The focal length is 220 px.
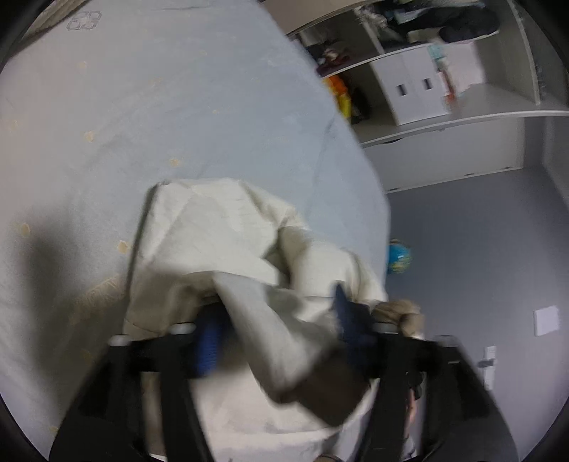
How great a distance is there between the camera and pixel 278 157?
0.382 m

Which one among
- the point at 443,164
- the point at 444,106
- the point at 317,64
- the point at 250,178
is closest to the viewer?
the point at 250,178

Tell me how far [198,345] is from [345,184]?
25.05 inches

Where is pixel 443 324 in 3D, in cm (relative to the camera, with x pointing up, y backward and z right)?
(-73.8, -132.8, 128.1)

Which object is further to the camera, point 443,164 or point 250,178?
point 443,164

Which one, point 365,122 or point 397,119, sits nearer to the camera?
point 397,119

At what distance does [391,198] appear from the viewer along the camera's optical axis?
2.312 metres

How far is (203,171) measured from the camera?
252 millimetres

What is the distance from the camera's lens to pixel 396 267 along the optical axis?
5.126ft

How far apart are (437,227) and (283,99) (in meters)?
2.036

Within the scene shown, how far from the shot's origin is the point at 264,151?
353mm

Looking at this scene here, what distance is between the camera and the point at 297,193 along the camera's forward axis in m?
0.415

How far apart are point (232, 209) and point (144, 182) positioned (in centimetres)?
10.5

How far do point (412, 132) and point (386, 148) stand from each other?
779 millimetres

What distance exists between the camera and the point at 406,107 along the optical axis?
3.569 ft

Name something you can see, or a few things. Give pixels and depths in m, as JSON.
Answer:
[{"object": "pale blue bed", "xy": [142, 106], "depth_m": 0.185}, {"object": "small globe", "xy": [398, 255], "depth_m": 1.539}, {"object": "large cream padded garment", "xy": [220, 230], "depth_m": 0.217}]

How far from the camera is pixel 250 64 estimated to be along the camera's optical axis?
350 mm

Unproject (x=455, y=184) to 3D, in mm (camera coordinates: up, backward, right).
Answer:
(543, -1846, 1884)
